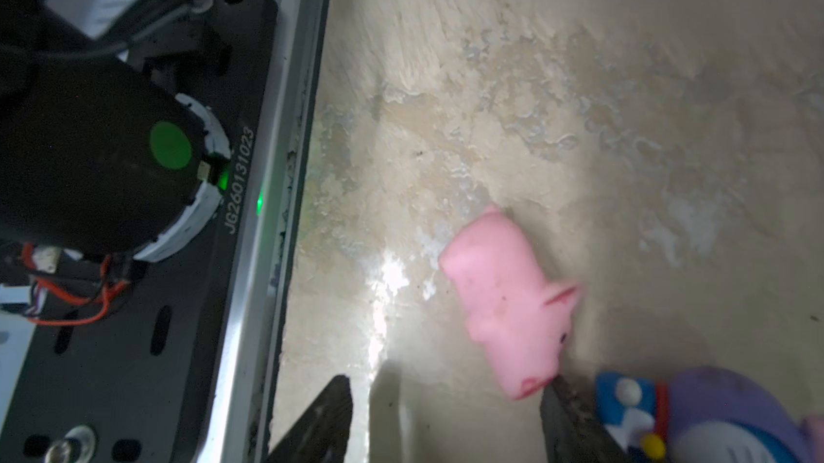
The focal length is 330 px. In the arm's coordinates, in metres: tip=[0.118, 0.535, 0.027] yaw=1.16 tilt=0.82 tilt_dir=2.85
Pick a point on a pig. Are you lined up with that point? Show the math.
Pig: at (518, 307)
Going straight down, the gripper lands at: (448, 391)
Gap right in the image ≈ 0.023 m
Gap up in the image ≈ 0.023 m
Image right, in the arm's axes = (cos(yaw), sin(yaw)) = (cos(1.16), sin(1.16)) = (0.399, 0.917)
Image up, in the arm's axes = (-sin(yaw), cos(yaw)) = (-0.917, 0.399)
Move = gap right × image right + gap up × image up = 0.023 × (0.399, 0.917) + 0.023 × (-0.917, 0.399) = (-0.012, 0.030) m
Goal = tip + move = (0.118, 0.535) + (-0.012, 0.030) = (0.106, 0.565) m
Length of the move = √((-0.012)² + 0.030²) = 0.032 m
Lined up (within 0.02 m)? 0.032 ≥ 0.02, so no
